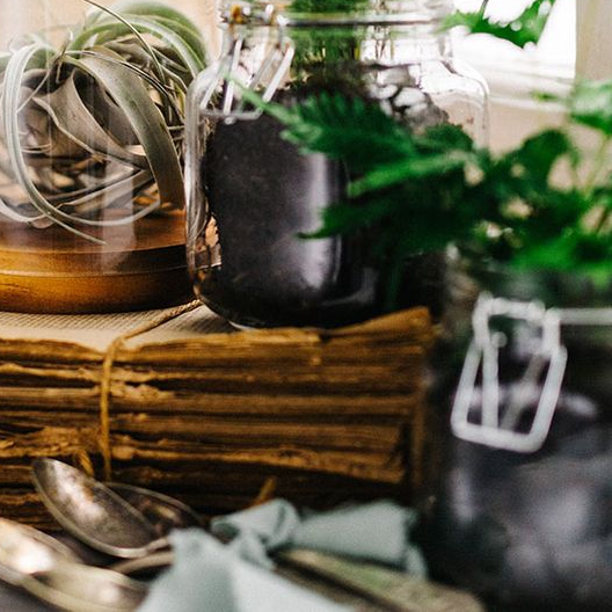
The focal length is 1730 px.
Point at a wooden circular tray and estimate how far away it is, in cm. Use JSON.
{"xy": [60, 267], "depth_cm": 66.0}
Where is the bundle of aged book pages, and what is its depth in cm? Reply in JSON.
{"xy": [80, 407], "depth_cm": 58.2}
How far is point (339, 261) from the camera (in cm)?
56.4
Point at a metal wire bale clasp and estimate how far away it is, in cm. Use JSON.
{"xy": [522, 390], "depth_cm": 47.7}
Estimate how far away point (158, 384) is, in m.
0.574
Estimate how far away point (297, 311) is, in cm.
57.2
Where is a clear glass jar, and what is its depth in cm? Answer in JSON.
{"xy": [292, 182], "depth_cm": 56.5}
